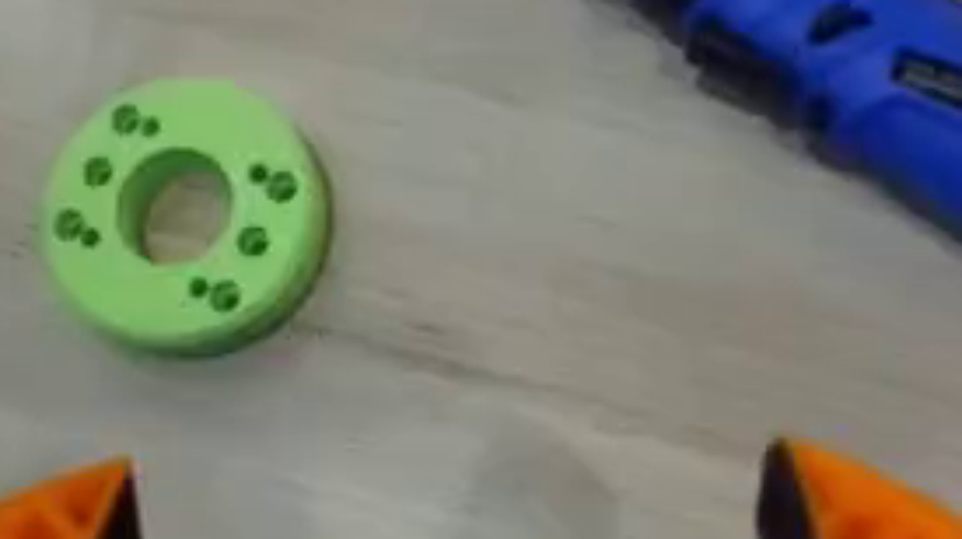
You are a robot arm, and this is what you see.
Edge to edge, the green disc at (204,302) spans 9.2 cm.
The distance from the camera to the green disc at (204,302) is 39.5 cm.
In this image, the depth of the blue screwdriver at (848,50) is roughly 35.9 cm.
